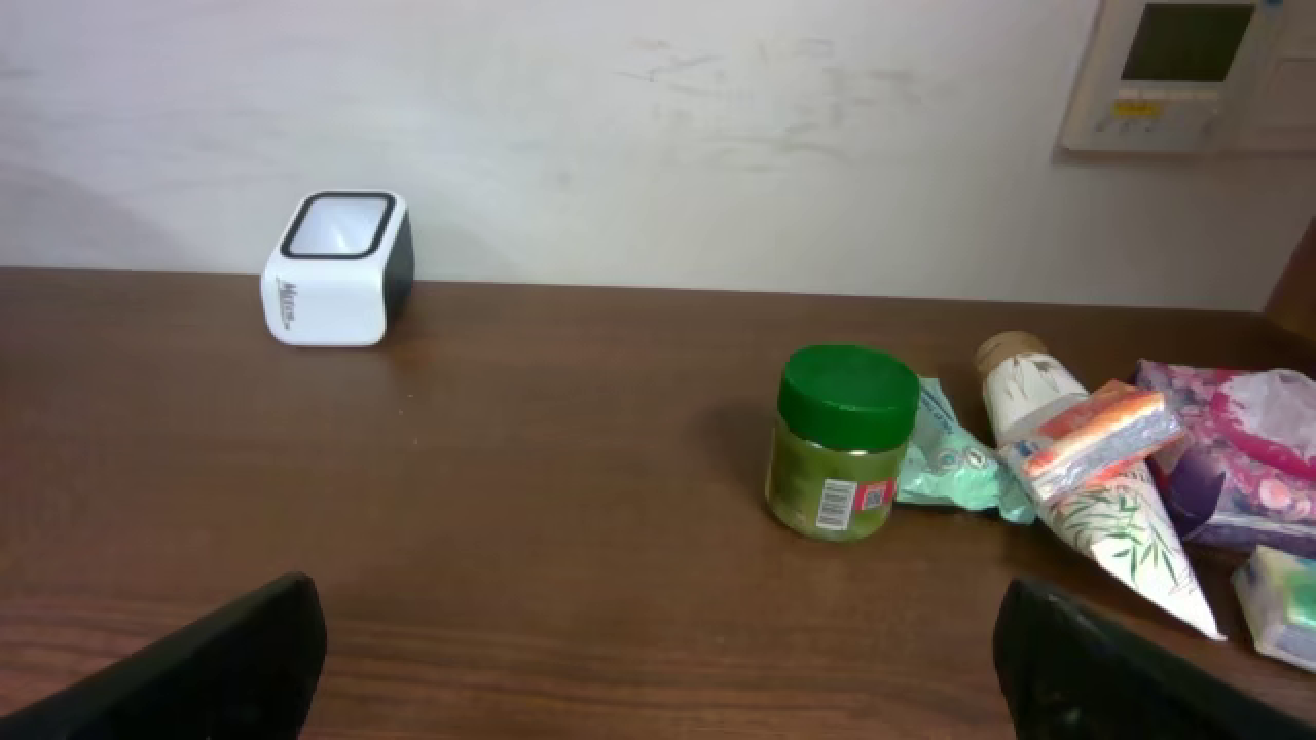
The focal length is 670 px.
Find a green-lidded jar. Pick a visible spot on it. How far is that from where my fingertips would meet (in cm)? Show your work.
Where the fingertips would meet: pixel (650, 613), depth ≈ 9.5 cm
Green-lidded jar: pixel (848, 397), depth ≈ 31.2 cm
Forward = object depth - fingertip depth = 31.2 - 9.5 = 21.7 cm
Right of the fingertips ≈ 9.2 cm
Down from the fingertips ≈ -2.1 cm
Straight-line distance = sqrt(forward^2 + right^2 + down^2) = sqrt(21.7^2 + 9.2^2 + (-2.1)^2) = 23.7 cm
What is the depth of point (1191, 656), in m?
0.295
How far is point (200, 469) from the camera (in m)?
0.384
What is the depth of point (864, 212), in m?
0.600
